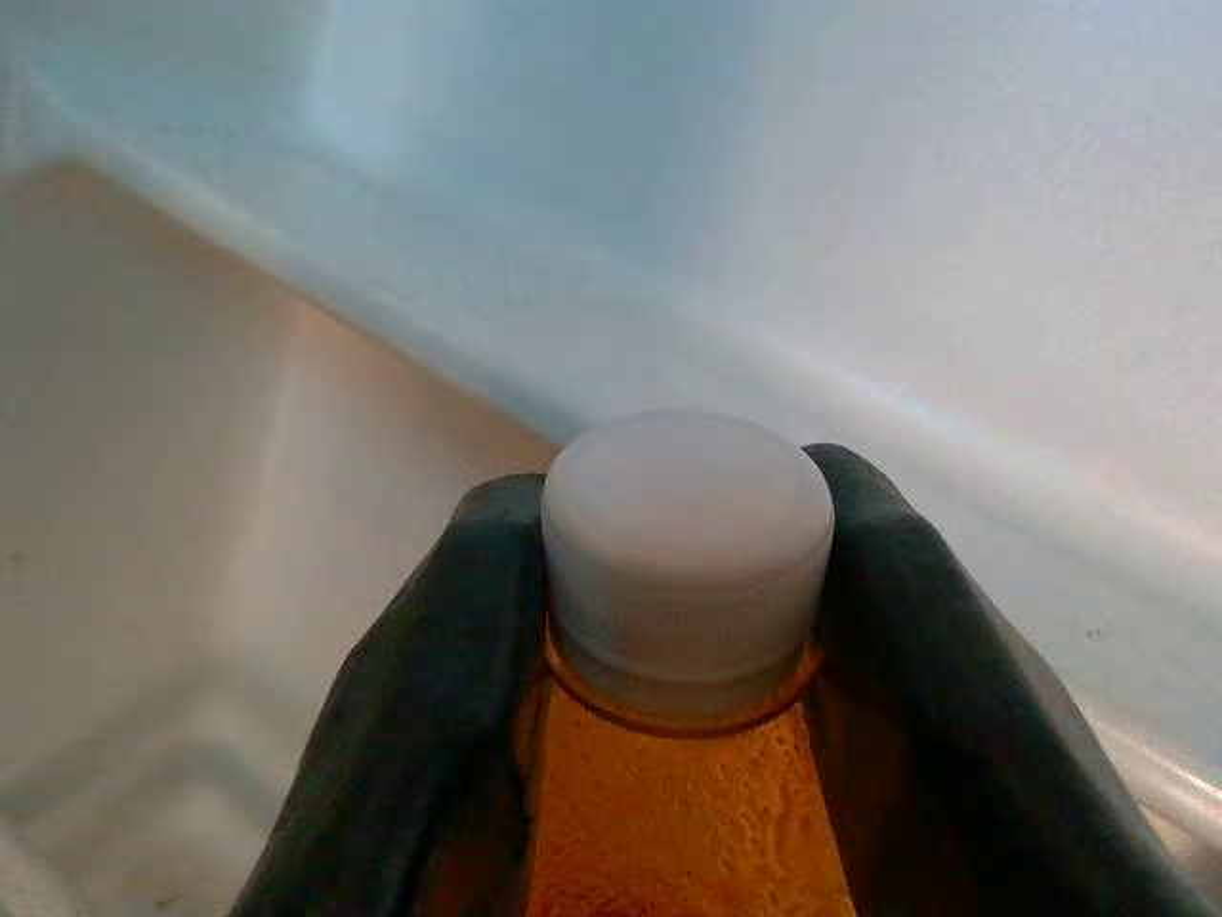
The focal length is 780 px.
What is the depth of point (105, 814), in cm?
23.7
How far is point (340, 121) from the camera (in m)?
0.174
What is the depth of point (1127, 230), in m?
0.117
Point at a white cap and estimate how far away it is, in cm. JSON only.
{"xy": [684, 516], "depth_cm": 7.2}
